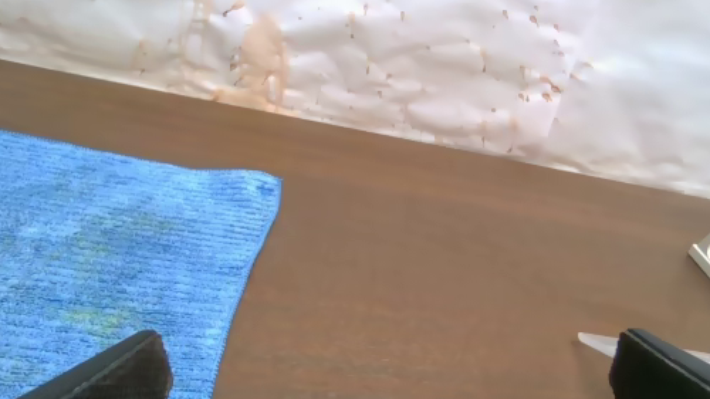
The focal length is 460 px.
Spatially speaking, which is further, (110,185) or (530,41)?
(530,41)

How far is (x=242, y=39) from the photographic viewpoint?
57.1 cm

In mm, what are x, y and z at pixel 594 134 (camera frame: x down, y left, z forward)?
(-90, -329, 612)

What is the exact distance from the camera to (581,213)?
534 millimetres

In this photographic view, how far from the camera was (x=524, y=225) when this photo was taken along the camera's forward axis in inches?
19.19

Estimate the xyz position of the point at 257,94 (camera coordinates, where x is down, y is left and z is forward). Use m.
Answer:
(-0.137, 0.126, 0.604)

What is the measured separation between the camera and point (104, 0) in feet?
1.822

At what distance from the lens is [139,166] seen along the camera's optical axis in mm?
439

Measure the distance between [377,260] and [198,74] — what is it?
0.365 m

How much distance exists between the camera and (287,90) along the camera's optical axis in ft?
1.965

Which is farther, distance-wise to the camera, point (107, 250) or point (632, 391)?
point (107, 250)

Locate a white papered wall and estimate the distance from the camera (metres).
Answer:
(403, 30), 0.557 metres

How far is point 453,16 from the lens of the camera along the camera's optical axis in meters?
0.547

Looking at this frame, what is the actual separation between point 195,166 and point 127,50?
0.232 meters

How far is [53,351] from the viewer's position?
0.879 feet

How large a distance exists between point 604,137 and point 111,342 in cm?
61.4

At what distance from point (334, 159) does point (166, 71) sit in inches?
9.96

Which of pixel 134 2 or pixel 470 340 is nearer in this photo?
pixel 470 340
